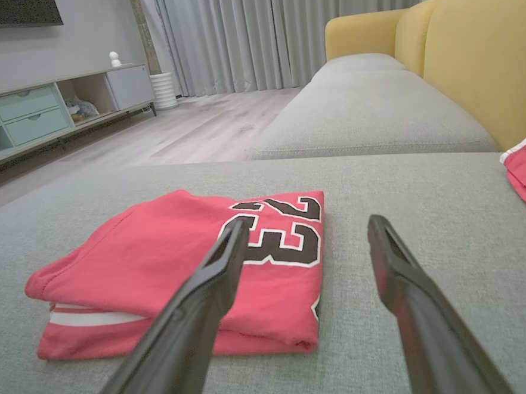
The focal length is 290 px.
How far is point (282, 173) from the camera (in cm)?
41.2
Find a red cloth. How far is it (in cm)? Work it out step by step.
Pixel: (108, 285)
Edge pixels: (30, 277), (321, 269)
Size in the image = sqrt((321 - 30)**2 + (277 - 269)**2) = 291 px
Physical size ~ 21.9 cm
Depth = focal length * physical size / size in the image = 290 * 21.9 / 291 = 21.8 cm
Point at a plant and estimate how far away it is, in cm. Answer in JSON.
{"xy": [135, 7], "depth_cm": 292.7}
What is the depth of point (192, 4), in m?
3.366
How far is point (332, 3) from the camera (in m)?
3.187
